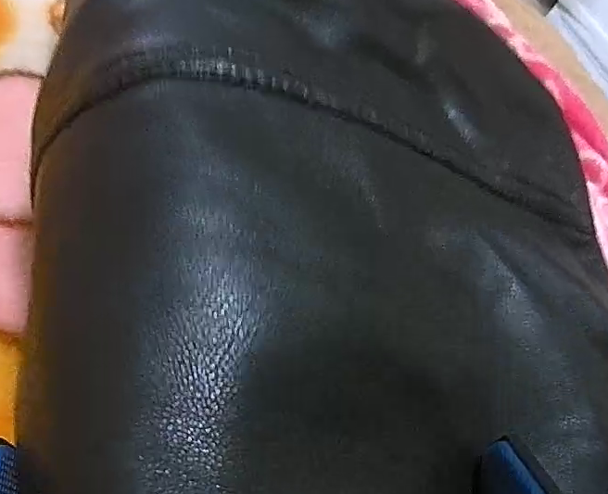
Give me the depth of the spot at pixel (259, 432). Along the camera's viewing axis, the spot at pixel (259, 432) is 87 millimeters out.
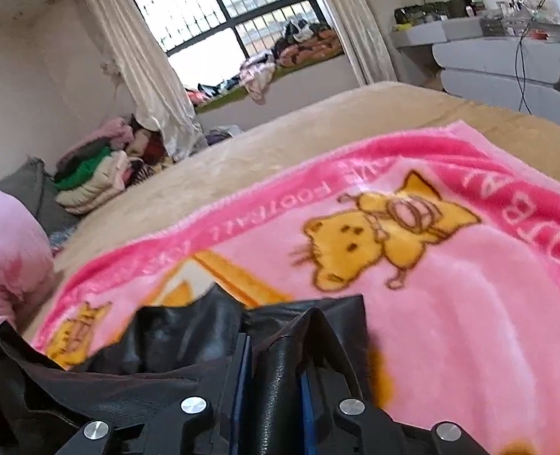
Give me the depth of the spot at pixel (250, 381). Along the camera's viewing axis, the spot at pixel (250, 381) is 90 millimeters out.
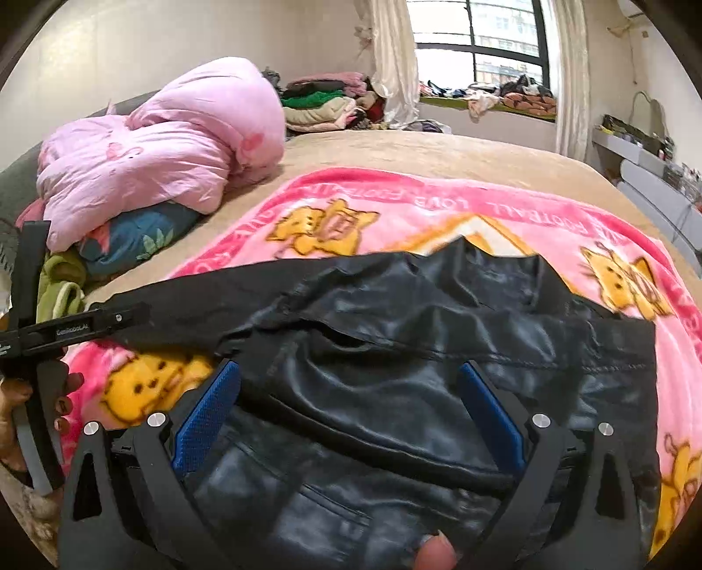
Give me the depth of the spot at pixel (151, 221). Along the camera's viewing axis, the spot at pixel (151, 221) is 500 millimeters out.
